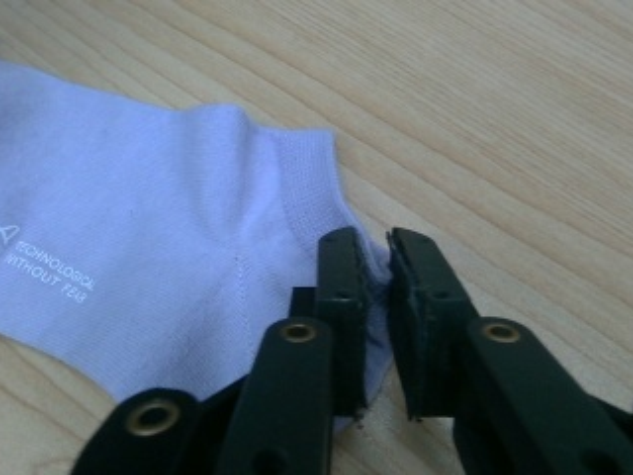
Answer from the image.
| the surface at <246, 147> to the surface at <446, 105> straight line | 0.066 meters |
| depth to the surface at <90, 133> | 0.143 meters |
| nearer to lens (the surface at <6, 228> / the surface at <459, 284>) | The surface at <459, 284> |
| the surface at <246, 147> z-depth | 0.129 meters |
